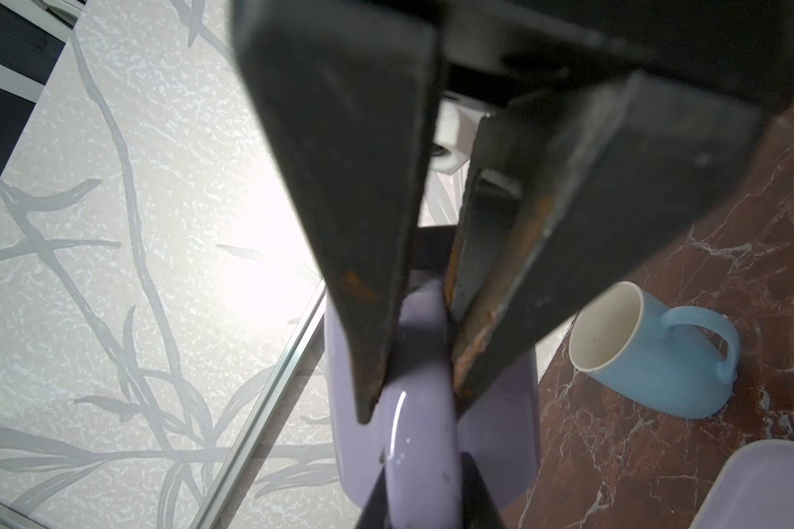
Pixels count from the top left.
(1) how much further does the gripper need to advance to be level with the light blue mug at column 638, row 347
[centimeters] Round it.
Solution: 13 cm.
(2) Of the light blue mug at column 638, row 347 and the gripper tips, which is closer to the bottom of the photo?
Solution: The gripper tips are nearer the bottom of the photo than the light blue mug at column 638, row 347.
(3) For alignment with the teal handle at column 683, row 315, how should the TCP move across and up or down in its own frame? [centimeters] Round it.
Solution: Go 17 cm right and 3 cm down.
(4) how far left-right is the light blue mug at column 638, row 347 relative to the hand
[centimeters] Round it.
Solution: Approximately 16 cm right.
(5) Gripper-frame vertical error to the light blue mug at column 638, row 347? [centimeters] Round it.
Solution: Move 6 cm down.
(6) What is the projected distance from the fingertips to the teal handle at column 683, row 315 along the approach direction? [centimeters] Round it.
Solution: Roughly 13 cm.
